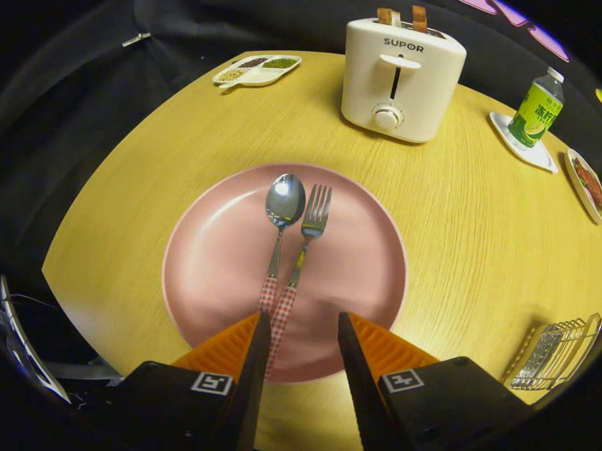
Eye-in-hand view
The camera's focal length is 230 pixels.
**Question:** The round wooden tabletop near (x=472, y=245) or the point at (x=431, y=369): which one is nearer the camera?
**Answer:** Looks like the point at (x=431, y=369).

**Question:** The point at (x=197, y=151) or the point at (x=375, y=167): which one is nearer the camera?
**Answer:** Looks like the point at (x=375, y=167).

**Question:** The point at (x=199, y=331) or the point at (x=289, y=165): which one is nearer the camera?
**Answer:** Looks like the point at (x=199, y=331).

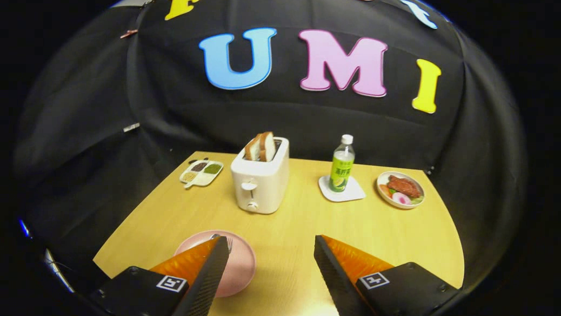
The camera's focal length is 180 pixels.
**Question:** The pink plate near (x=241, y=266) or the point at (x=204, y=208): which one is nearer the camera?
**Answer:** Looks like the pink plate near (x=241, y=266).

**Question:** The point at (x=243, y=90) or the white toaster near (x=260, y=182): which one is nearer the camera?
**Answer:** Looks like the white toaster near (x=260, y=182).

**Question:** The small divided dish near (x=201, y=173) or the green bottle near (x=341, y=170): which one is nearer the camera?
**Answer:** Looks like the green bottle.

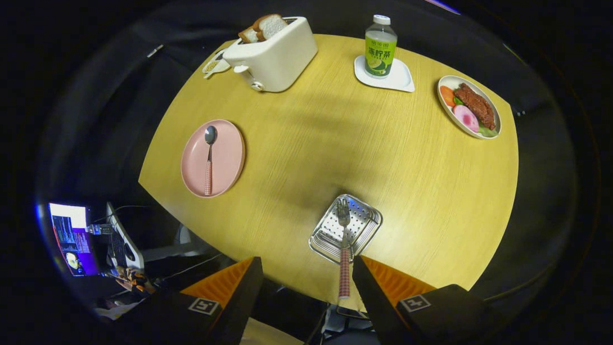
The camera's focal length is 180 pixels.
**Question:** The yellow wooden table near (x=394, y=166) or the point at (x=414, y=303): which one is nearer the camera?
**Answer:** Looks like the point at (x=414, y=303).

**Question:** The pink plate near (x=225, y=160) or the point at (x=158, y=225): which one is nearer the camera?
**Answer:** Looks like the pink plate near (x=225, y=160).

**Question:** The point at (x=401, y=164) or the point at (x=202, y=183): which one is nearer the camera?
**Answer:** Looks like the point at (x=401, y=164).

